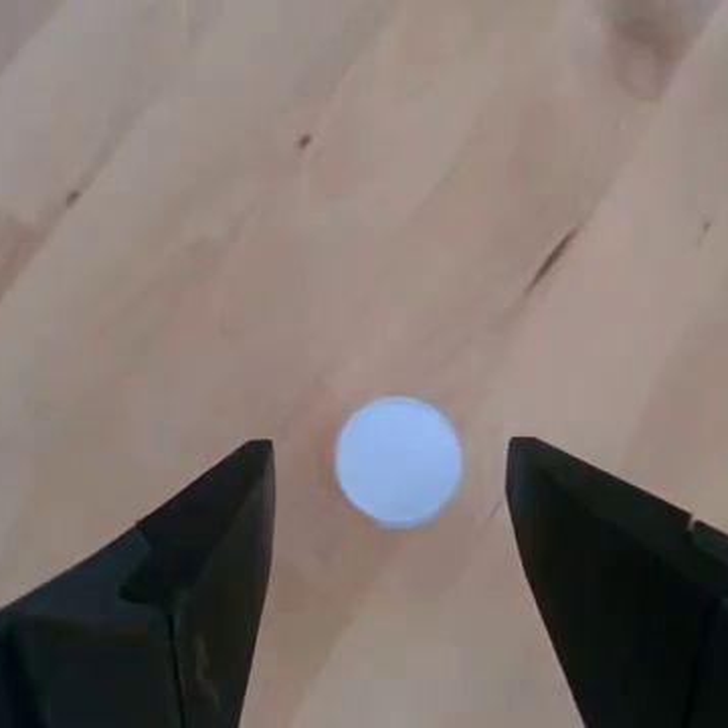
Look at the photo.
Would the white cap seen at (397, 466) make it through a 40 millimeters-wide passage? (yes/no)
yes
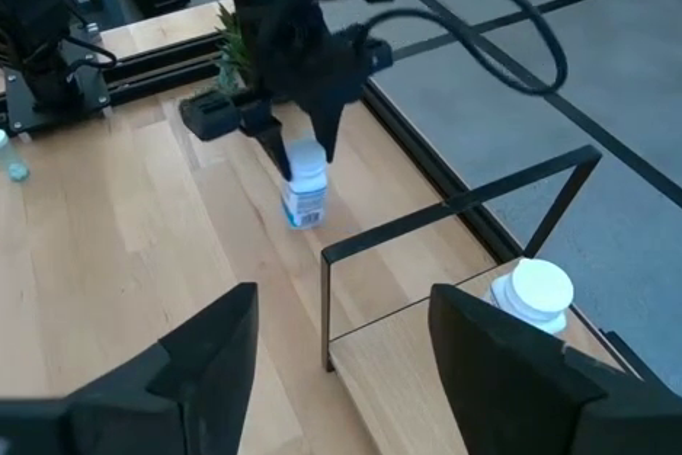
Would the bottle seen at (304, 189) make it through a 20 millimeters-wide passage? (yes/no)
no
